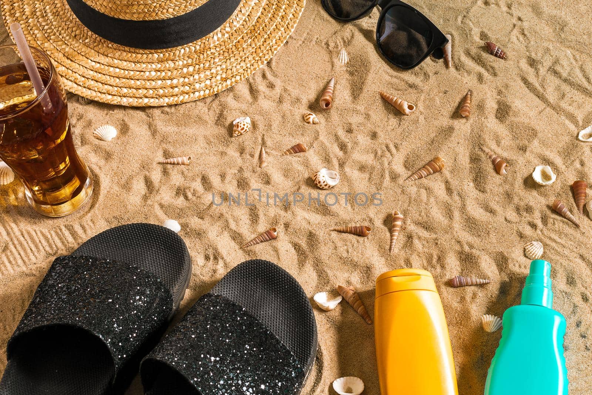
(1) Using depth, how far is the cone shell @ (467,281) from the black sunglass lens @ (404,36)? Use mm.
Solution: Around 258 millimeters.
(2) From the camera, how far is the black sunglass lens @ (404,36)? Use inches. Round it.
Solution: Looks like 31 inches.
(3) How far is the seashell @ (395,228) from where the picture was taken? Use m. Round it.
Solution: The camera is 0.68 meters from the seashell @ (395,228).
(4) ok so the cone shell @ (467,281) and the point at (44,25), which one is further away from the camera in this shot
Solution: The point at (44,25) sits farther back.
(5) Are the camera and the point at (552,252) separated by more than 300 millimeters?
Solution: yes
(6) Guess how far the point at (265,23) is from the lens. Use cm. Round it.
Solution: Its depth is about 78 centimeters.
